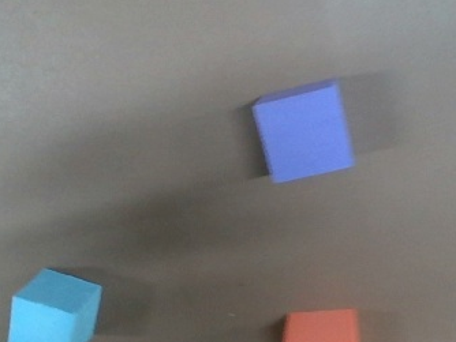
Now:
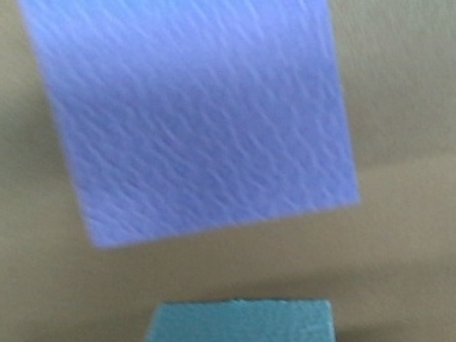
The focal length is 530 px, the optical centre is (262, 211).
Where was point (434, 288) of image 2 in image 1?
[397, 191]
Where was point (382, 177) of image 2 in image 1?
[373, 147]
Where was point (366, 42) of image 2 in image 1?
[363, 97]
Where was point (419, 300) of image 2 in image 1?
[391, 196]
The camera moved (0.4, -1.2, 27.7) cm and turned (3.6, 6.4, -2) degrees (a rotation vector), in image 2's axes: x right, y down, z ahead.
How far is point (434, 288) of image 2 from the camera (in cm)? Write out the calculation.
In image 1: (397, 191)
Lens distortion: small
Without the rotation = (397, 191) rotated by (-3.6, -6.4, 2) degrees = (335, 228)
Parallax in x = 335 - 434 = -99 px
Pixels from centre = 335 - 262 = 73 px
Depth = (focal length * move right - pixels from centre * move ahead) / parallax = (530 * 0.4 - 73 * 27.7) / (-99) = (212 - 2022.1) / (-99) = -1810.1 / (-99) = 18.3 cm
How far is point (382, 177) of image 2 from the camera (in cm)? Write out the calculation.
In image 1: (373, 147)
Lens distortion: small
Without the rotation = (373, 147) rotated by (-3.6, -6.4, 2) degrees = (313, 184)
Parallax in x = 313 - 382 = -69 px
Pixels from centre = 313 - 262 = 51 px
Depth = (focal length * move right - pixels from centre * move ahead) / parallax = (530 * 0.4 - 51 * 27.7) / (-69) = (212 - 1412.7) / (-69) = -1200.7 / (-69) = 17.4 cm
